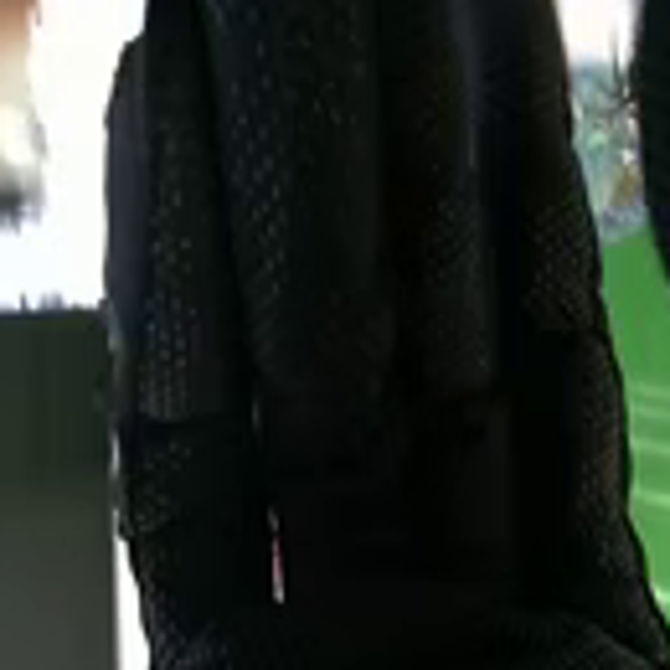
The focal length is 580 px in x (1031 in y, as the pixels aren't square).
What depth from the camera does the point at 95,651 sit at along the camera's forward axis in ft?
2.88

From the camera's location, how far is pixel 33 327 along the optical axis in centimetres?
78.9

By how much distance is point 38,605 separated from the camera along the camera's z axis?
31.98 inches

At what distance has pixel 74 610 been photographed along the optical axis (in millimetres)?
850
